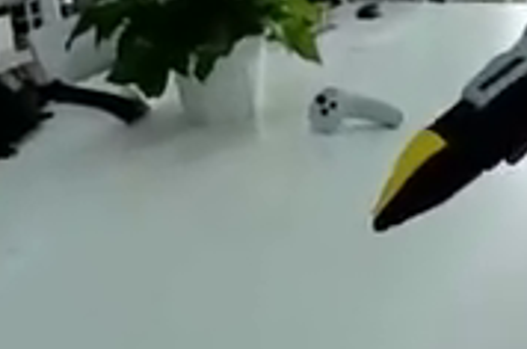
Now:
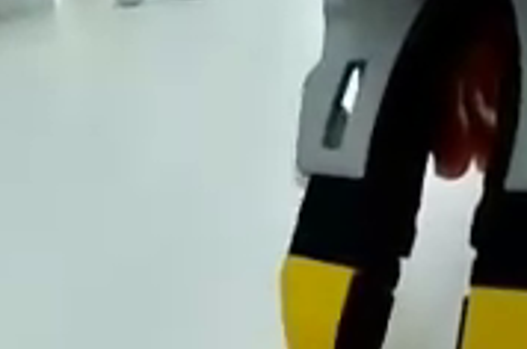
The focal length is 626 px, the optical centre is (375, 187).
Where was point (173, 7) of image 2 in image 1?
[365, 137]
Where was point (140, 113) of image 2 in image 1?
[350, 273]
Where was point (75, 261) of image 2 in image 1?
out of view
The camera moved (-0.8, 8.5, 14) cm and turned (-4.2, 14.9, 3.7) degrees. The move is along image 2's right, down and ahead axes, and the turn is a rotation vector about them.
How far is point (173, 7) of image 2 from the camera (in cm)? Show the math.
In image 1: (365, 137)
Lens distortion: too large to triangulate
Depth by eye ≈ 63.6 cm
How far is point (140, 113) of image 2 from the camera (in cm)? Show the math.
In image 1: (350, 273)
Lens distortion: too large to triangulate
Depth by eye ≈ 36.2 cm
